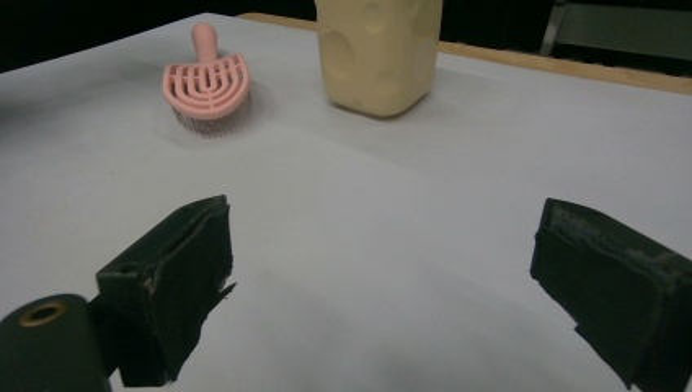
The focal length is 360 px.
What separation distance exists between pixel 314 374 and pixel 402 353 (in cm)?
3.8

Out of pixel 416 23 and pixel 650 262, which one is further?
pixel 416 23

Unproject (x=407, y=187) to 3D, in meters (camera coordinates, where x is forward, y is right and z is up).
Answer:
(0.233, 0.041, 0.006)

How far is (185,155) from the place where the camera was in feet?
0.91

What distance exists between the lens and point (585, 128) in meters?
0.27

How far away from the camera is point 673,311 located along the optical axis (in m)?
0.06

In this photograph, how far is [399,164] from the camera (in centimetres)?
25.3

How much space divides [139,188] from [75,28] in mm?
909

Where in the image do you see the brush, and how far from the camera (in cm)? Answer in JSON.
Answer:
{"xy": [204, 89], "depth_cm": 29.9}

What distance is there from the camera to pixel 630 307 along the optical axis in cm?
6.4

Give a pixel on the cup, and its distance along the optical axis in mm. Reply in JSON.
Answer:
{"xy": [379, 53], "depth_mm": 259}

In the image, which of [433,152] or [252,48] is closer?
[433,152]

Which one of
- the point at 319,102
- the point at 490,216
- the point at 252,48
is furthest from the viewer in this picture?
the point at 252,48

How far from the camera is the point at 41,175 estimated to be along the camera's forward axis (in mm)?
271

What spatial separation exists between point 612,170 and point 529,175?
2.13 inches

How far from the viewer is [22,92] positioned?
1.316 feet

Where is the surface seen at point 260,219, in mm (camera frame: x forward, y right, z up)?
(219, -52, -15)

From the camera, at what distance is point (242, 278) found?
0.19m

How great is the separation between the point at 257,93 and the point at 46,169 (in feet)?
0.61
